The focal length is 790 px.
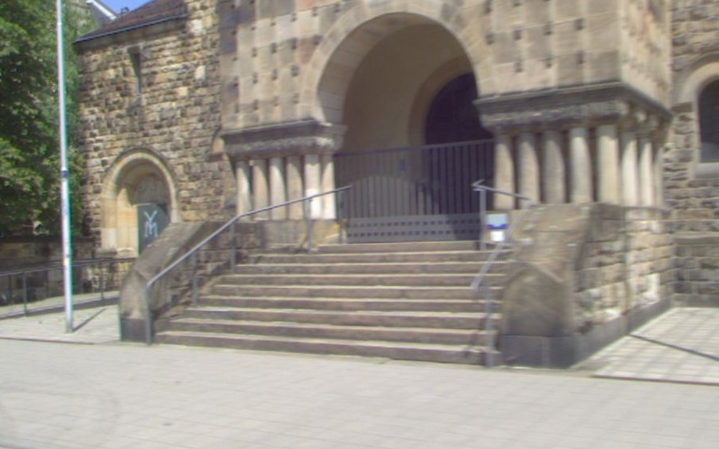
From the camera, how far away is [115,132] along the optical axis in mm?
21603

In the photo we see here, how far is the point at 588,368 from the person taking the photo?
881cm

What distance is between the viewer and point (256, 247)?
46.7 ft

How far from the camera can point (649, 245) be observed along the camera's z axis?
39.8ft

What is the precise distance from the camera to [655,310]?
1241 cm

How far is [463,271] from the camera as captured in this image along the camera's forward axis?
11.4 metres

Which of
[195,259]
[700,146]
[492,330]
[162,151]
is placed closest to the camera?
[492,330]

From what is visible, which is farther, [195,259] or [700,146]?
[700,146]

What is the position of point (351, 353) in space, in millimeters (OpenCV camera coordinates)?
(-91, 1615, 10172)

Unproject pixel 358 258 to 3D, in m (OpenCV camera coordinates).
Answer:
(-0.01, 0.54, 12.76)

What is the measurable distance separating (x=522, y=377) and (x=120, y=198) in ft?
52.6

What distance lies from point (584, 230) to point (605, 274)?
3.03 ft

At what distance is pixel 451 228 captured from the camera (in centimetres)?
1329

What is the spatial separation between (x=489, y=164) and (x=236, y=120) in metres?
4.81

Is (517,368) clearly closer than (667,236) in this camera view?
Yes

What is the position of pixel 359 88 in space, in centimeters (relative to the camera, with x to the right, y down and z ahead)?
(0, -272, 1655)

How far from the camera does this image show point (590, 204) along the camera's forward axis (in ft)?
37.1

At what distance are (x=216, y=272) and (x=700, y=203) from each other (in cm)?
847

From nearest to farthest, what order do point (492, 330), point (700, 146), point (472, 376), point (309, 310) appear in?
1. point (472, 376)
2. point (492, 330)
3. point (309, 310)
4. point (700, 146)

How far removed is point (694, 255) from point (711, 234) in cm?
47

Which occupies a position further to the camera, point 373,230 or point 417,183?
point 417,183

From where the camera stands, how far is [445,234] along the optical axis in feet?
43.8

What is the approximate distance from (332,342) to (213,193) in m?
10.0
